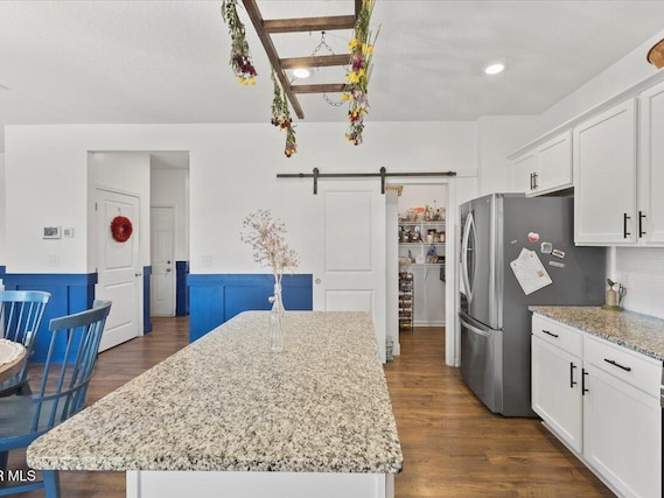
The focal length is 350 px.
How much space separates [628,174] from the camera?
193 cm

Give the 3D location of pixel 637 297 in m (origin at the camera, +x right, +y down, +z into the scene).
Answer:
(2.04, 0.33, 2.27)

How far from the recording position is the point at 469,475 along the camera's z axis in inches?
78.6

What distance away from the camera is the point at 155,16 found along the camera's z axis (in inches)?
82.6

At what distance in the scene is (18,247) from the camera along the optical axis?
4007mm

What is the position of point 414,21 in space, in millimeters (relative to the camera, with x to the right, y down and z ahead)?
(489, -1338, 2057)

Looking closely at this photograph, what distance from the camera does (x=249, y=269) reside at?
12.8 feet

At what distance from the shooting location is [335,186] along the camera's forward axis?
12.6 feet

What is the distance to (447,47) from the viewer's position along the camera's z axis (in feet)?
7.65

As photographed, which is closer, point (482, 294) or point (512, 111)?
point (482, 294)

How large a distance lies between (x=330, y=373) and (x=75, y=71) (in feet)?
10.2

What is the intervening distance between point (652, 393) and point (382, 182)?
9.23ft

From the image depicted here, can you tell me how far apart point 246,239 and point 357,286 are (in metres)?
1.31

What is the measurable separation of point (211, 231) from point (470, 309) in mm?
2769

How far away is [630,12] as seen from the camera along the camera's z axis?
1931mm

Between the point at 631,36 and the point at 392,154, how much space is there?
6.84 ft

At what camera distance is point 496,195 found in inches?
106

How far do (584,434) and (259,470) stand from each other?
2.07 m

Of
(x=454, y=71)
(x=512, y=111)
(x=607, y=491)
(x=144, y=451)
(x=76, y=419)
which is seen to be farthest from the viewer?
(x=512, y=111)

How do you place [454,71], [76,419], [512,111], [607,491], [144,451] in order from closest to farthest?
[144,451] → [76,419] → [607,491] → [454,71] → [512,111]

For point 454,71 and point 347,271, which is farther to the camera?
point 347,271

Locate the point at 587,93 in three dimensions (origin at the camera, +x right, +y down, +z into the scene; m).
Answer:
(2.06, -1.25, 2.76)
